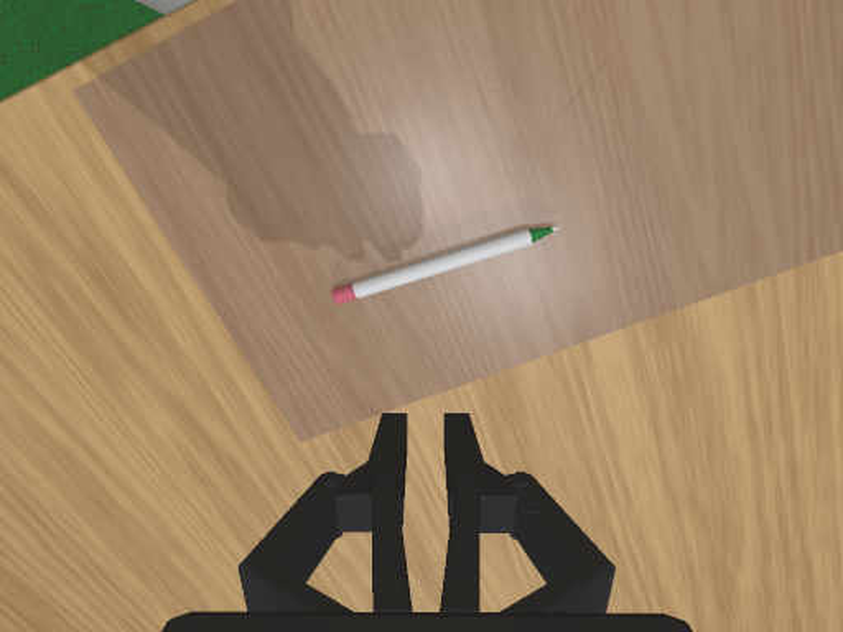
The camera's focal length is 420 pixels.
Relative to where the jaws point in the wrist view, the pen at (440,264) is 3.3 cm up.
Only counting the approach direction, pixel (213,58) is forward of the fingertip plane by 12.6 cm.
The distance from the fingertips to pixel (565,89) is 19.3 cm.
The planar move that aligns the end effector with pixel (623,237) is 12.0 cm to the right and 4.7 cm up.
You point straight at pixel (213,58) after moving 11.2 cm to the left and 14.1 cm up.
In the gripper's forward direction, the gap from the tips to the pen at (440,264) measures 11.8 cm.
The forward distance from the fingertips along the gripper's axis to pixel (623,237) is 12.8 cm.
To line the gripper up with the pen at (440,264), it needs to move 0.9 cm to the right.
